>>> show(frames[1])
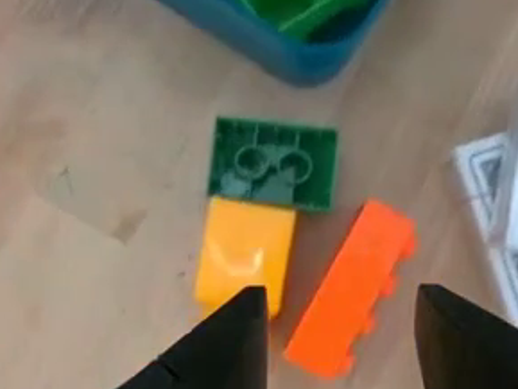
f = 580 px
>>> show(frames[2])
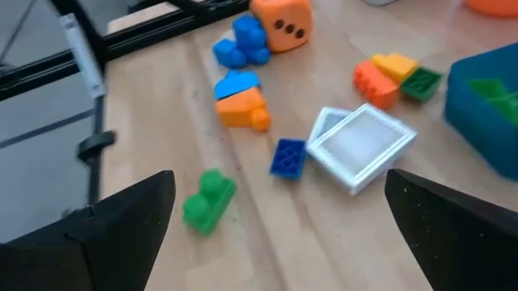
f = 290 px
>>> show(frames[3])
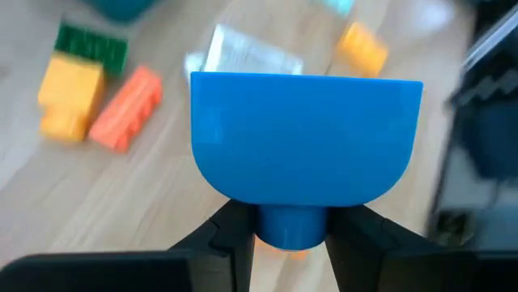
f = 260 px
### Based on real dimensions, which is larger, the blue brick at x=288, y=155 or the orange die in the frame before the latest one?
the orange die

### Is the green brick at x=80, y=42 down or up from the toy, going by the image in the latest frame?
up

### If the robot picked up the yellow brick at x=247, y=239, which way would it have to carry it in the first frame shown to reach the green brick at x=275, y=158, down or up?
up

